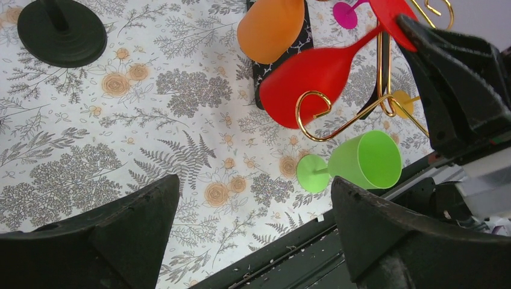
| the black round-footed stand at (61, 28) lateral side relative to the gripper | Left. |
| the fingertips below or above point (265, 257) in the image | Above. |
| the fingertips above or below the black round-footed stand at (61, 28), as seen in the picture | Below. |
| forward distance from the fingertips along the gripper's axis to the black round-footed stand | 29.0 centimeters. |
